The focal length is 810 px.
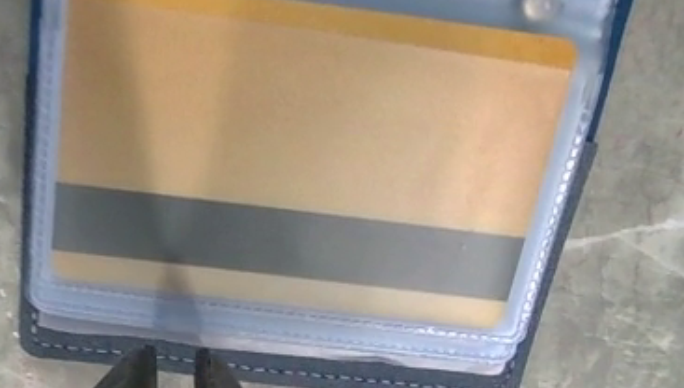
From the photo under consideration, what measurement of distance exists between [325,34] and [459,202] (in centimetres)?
3.9

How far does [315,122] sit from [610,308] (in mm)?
78

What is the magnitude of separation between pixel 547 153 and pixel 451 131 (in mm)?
18

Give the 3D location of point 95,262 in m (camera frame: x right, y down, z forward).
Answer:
(-0.045, 0.012, 0.142)

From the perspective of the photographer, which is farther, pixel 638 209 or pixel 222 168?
pixel 638 209

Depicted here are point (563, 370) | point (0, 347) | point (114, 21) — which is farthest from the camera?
point (563, 370)

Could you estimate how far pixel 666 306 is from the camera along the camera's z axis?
6.99 inches

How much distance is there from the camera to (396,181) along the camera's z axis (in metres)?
0.147

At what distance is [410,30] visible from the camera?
0.140 metres

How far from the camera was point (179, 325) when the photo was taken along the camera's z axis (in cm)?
15.1

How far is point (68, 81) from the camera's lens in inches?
5.23

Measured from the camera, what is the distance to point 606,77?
0.157m

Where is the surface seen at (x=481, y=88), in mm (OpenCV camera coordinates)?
(23, -17, 145)

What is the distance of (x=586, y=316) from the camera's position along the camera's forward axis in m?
0.175

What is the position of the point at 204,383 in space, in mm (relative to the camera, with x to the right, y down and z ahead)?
(-21, 29, 121)

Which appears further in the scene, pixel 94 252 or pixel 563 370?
pixel 563 370

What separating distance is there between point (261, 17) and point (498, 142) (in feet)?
0.153

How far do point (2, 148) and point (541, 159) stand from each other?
9.8 centimetres

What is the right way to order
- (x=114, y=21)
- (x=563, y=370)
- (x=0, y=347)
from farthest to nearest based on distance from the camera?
1. (x=563, y=370)
2. (x=0, y=347)
3. (x=114, y=21)

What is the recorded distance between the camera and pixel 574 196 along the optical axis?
164 millimetres

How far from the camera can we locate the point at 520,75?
0.145 meters

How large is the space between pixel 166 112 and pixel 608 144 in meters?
0.084
